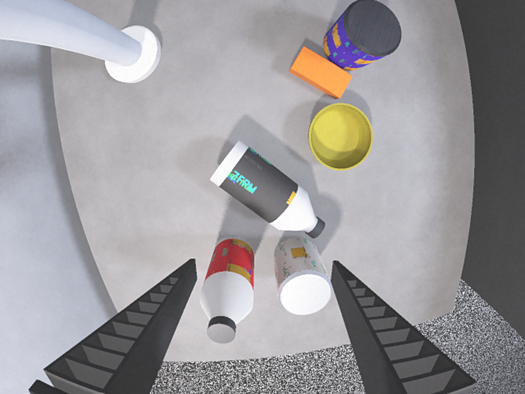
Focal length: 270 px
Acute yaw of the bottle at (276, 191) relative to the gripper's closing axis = 38°
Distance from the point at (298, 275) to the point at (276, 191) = 4 in
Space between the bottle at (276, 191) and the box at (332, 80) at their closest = 5 in
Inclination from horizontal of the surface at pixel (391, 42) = 2°
